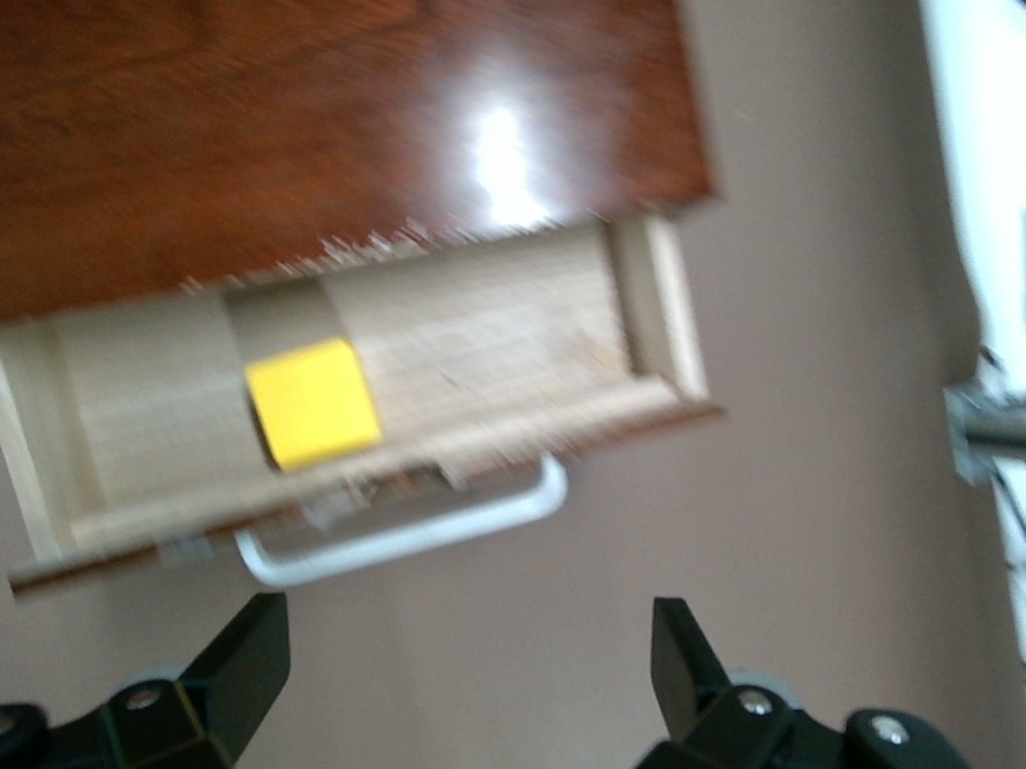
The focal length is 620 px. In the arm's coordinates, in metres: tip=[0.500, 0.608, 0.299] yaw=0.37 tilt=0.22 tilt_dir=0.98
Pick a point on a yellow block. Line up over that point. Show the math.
Yellow block: at (313, 401)
Going straight down, the gripper lands at: (423, 471)
Error right in the image ≈ -0.061 m
Error up in the image ≈ 0.055 m
Image right, in the arm's axes = (cos(yaw), sin(yaw)) = (cos(0.37), sin(0.37)) = (0.932, 0.362)
Image up, in the arm's axes = (-sin(yaw), cos(yaw)) = (-0.362, 0.932)
Move = error right × image right + error up × image up = -0.061 × (0.932, 0.362) + 0.055 × (-0.362, 0.932) = (-0.077, 0.029) m
Goal = tip + move = (0.500, 0.608) + (-0.077, 0.029) = (0.423, 0.637) m
Length of the move = √((-0.077)² + 0.029²) = 0.082 m
Lined up to begin with (within 0.02 m)? 0.082 ≥ 0.02, so no
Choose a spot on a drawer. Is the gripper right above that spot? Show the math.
Drawer: at (480, 345)
Going straight down, the gripper lands at: (423, 471)
Error right in the image ≈ 0.027 m
Error up in the image ≈ 0.085 m
Image right, in the arm's axes = (cos(yaw), sin(yaw)) = (cos(0.37), sin(0.37)) = (0.932, 0.362)
Image up, in the arm's axes = (-sin(yaw), cos(yaw)) = (-0.362, 0.932)
Move = error right × image right + error up × image up = 0.027 × (0.932, 0.362) + 0.085 × (-0.362, 0.932) = (-0.006, 0.089) m
Goal = tip + move = (0.500, 0.608) + (-0.006, 0.089) = (0.494, 0.697) m
Length of the move = √((-0.006)² + 0.089²) = 0.089 m
Lined up (within 0.02 m)? 0.089 ≥ 0.02, so no
